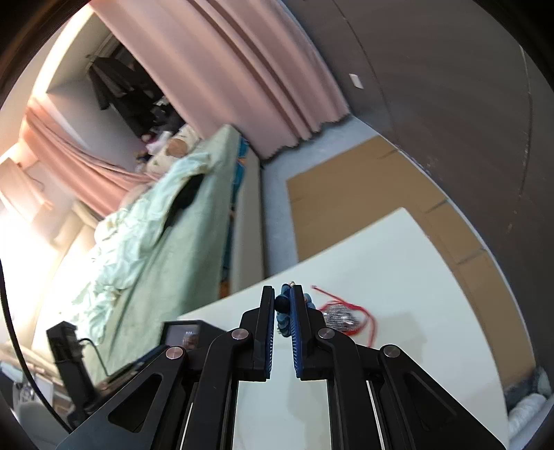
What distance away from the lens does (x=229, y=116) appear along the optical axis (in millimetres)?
1318

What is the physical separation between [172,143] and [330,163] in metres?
1.262

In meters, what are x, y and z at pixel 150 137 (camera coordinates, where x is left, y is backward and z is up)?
(1.538, -1.978, 1.189)

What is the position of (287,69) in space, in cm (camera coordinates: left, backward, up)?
(-4.8, -107.3, 110.5)

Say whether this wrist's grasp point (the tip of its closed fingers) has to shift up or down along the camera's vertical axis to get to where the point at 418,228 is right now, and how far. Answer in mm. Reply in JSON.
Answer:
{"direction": "up", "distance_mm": 49}

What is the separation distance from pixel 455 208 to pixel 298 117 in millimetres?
1148

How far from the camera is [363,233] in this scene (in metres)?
0.264

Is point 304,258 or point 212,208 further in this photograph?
point 304,258

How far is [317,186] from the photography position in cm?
112.5

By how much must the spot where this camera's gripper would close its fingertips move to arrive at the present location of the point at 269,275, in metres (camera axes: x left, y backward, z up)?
(0.050, -0.813, -0.126)

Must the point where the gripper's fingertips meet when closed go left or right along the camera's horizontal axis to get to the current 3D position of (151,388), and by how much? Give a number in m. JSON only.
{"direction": "left", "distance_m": 0.044}

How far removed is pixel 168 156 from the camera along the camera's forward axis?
154.2 cm

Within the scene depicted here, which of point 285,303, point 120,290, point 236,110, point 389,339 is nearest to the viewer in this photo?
point 285,303

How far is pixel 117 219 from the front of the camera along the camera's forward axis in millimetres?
1165

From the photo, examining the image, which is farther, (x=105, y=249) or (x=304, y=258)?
(x=105, y=249)

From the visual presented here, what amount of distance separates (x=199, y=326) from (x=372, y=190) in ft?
2.914

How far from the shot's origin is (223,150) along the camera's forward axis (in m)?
1.021

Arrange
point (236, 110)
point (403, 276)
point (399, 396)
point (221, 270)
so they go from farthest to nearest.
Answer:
point (236, 110), point (221, 270), point (403, 276), point (399, 396)

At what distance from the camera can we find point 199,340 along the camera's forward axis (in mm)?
238

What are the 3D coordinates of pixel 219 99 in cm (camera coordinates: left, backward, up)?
(41.8, -120.8, 96.1)

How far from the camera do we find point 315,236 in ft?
3.047

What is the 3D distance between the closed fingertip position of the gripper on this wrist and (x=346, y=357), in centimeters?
7.1

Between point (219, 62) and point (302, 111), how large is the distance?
0.683 meters

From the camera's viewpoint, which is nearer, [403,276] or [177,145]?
[403,276]

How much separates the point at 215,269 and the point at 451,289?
1.777ft

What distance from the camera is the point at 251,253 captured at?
80.5 centimetres

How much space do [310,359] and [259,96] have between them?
4.923 ft
